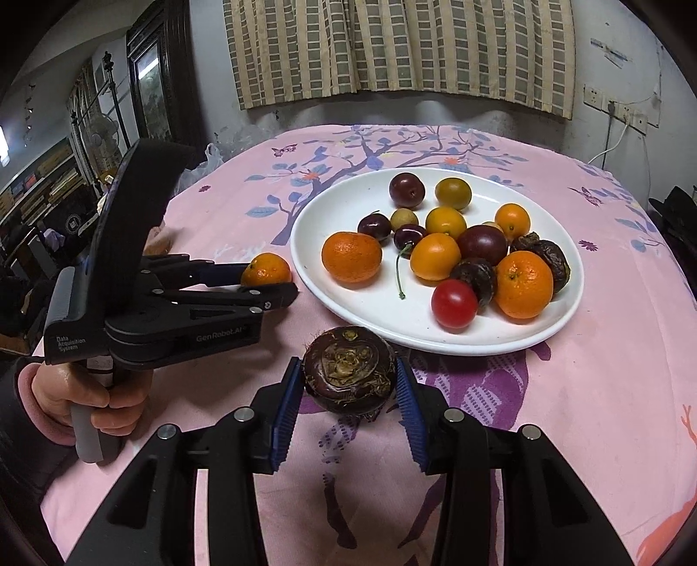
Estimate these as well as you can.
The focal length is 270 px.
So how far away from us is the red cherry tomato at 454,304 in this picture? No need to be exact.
Roughly 15 cm from the viewpoint.
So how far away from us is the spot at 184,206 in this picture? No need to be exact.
Roughly 39 cm from the viewpoint.
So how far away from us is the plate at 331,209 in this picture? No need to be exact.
Roughly 26 cm from the viewpoint.
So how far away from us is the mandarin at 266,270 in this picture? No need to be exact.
Roughly 20 cm from the viewpoint.
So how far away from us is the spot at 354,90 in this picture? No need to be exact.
Roughly 73 cm from the viewpoint.
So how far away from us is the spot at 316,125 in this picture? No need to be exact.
Roughly 104 cm from the viewpoint.
